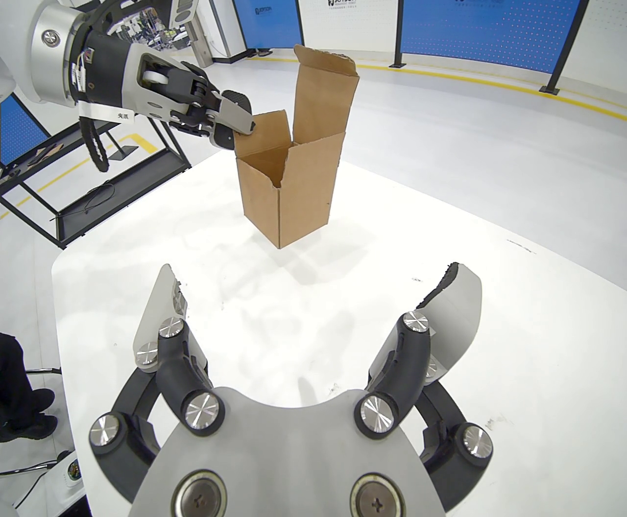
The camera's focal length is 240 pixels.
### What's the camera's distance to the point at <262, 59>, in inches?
Estimated at 136.3 inches.

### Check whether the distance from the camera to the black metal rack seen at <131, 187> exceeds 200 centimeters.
No.

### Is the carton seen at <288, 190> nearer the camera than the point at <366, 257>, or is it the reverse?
The carton seen at <288, 190> is nearer the lens.

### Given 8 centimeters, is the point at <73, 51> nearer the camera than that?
No.

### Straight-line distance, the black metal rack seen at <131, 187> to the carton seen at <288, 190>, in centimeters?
They're about 147.9 centimeters apart.

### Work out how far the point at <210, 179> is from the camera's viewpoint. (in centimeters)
About 53.5 centimeters.

